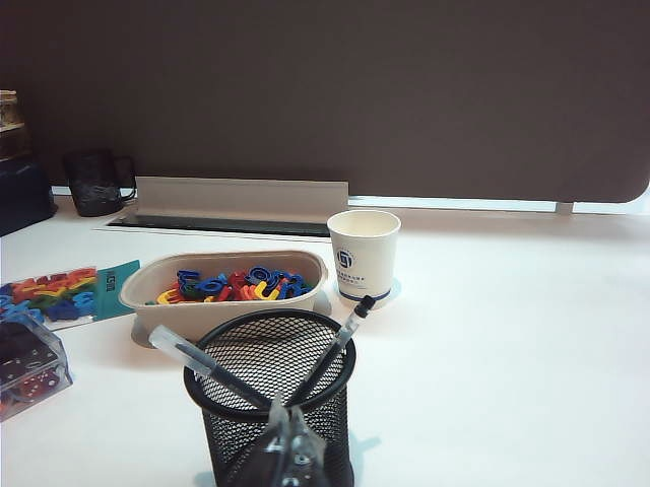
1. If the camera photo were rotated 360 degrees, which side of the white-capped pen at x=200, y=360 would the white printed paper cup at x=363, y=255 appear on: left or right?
Right
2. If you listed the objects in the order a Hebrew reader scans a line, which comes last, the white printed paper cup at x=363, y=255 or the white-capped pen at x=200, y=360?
The white-capped pen
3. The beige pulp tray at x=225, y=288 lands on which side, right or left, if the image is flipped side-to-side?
Right
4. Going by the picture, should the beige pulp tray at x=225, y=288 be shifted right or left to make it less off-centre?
Right
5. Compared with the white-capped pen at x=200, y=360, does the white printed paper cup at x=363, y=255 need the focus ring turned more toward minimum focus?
No
